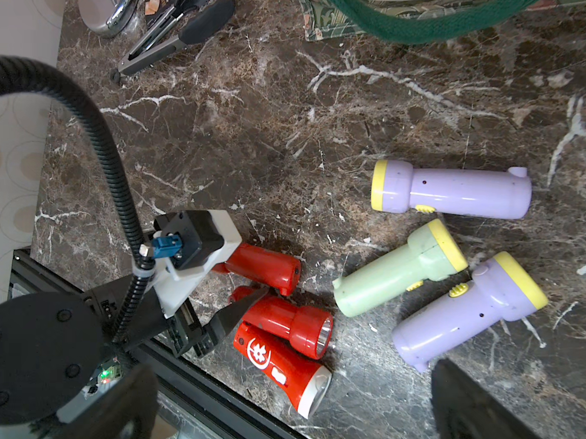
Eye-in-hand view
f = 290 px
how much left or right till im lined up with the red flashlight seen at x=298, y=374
From here, 0.5 centimeters right.
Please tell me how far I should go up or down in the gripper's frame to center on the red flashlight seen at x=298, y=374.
It's 18.1 centimeters down in the gripper's frame.
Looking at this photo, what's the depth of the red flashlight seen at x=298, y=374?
29.4 centimeters or so.
